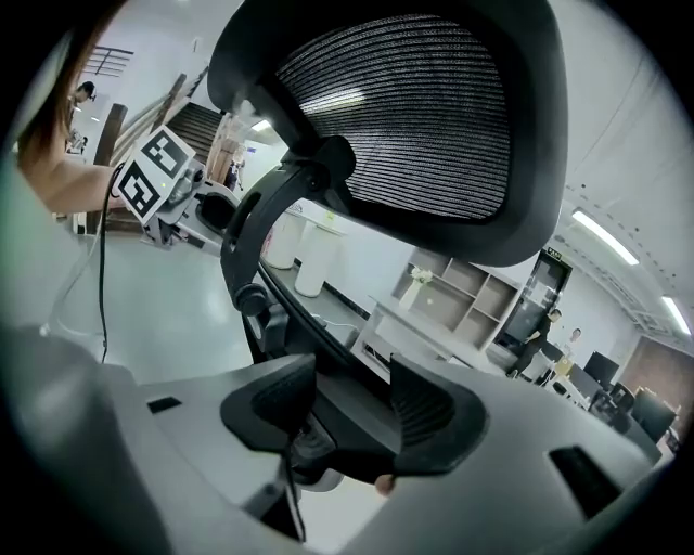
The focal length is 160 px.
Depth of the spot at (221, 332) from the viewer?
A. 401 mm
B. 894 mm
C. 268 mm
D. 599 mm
B.
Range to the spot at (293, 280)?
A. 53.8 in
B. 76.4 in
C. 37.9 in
B.
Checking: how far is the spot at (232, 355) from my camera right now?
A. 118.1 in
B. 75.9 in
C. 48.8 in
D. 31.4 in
D.
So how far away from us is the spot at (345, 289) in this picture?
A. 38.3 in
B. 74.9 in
B.
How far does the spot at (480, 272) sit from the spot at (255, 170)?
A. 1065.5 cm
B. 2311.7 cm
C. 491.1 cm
C.
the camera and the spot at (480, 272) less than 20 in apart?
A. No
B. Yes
A.
